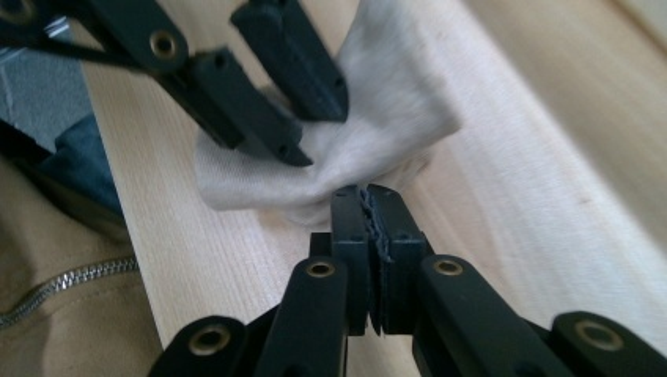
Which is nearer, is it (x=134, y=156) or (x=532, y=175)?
(x=532, y=175)

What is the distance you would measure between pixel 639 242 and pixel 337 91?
0.110m

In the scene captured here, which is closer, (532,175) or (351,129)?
(351,129)

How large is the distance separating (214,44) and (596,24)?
0.159 m

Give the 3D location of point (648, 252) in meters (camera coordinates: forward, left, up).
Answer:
(0.110, -0.102, -0.021)

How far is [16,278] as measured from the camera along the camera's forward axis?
6.34 inches

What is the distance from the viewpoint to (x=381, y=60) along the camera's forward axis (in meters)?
0.094

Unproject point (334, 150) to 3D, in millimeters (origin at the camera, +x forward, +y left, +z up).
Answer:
(101, 0, 11)

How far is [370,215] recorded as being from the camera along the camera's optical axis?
0.256 feet

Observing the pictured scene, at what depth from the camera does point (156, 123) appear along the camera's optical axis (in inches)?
6.04

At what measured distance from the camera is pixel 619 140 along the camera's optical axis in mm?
120

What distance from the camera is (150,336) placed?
15.4 cm

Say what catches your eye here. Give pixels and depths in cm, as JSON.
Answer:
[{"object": "cloth", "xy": [394, 87], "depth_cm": 9.1}, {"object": "tan zipped sleeve", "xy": [62, 289], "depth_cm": 15.9}]

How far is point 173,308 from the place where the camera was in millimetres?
131

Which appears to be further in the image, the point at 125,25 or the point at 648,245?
the point at 648,245

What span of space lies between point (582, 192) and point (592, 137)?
2.1cm

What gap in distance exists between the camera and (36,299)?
15.7cm

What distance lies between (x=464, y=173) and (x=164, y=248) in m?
0.121
